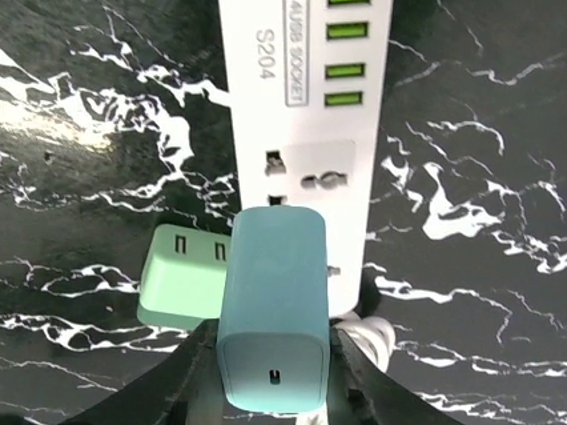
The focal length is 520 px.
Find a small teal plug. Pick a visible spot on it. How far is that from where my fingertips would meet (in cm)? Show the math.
Where the fingertips would meet: pixel (276, 337), depth ≈ 14.9 cm
Small teal plug: pixel (273, 348), depth ≈ 12.7 cm
Forward = object depth - fingertip depth = 12.7 - 14.9 = -2.2 cm
Right of the fingertips ≈ 0.0 cm
Down from the fingertips ≈ 0.0 cm
Total distance = √(forward² + right² + down²) = √((-2.2)² + 0.0² + 0.0²) = 2.2 cm
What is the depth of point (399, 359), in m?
0.343
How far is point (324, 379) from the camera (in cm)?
13.4
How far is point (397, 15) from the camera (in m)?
0.179
